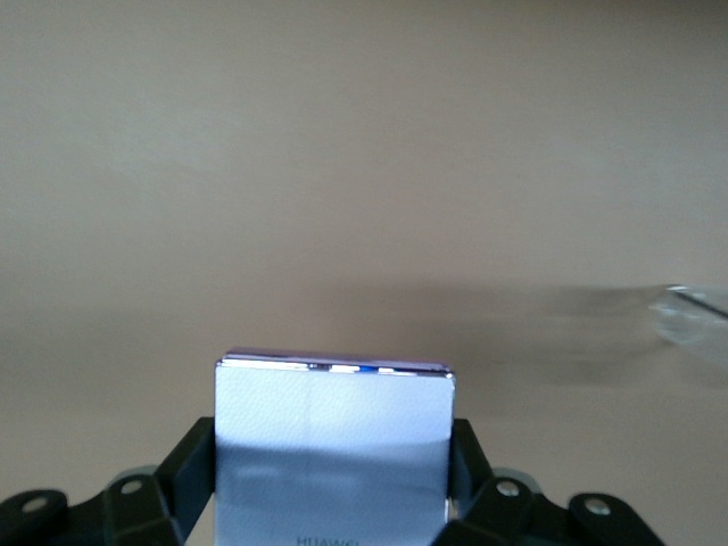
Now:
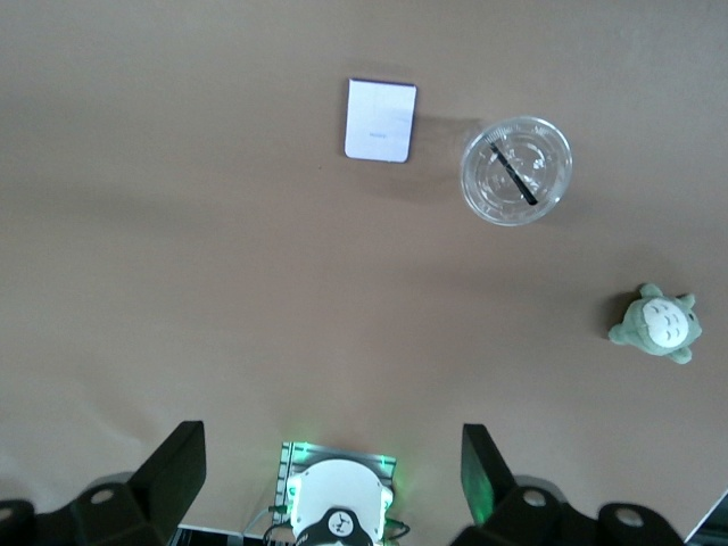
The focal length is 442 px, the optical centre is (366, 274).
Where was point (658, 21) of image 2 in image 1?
out of view
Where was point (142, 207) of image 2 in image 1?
hidden
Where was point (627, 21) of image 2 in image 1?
out of view
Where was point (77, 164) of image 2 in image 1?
[191, 396]
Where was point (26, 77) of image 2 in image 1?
[141, 301]
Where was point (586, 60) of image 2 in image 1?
out of view
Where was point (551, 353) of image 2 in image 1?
out of view
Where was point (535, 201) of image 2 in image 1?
out of view
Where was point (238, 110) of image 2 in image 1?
[399, 308]
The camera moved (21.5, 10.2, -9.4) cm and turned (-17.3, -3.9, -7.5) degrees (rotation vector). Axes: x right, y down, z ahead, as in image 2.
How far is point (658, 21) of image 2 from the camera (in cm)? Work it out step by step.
In image 1: out of view, so can't triangulate
Depth by eye ≈ 46.1 cm
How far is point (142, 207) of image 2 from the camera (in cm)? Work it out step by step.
In image 1: hidden, so can't triangulate
Depth by eye ≈ 56.7 cm
